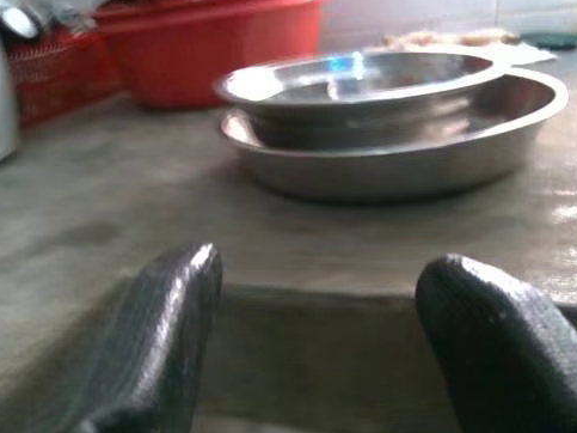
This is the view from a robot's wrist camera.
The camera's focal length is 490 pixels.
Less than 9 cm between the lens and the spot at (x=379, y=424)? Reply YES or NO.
NO
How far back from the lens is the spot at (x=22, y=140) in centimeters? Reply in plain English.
Roughly 48.3 cm from the viewpoint.
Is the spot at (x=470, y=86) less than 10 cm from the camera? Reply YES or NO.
NO
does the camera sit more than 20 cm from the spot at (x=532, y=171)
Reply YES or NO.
YES
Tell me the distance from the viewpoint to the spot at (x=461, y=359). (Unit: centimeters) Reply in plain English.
It's 8.3 cm away.
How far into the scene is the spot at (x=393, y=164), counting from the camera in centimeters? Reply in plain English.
The spot at (x=393, y=164) sits about 20.6 cm away.
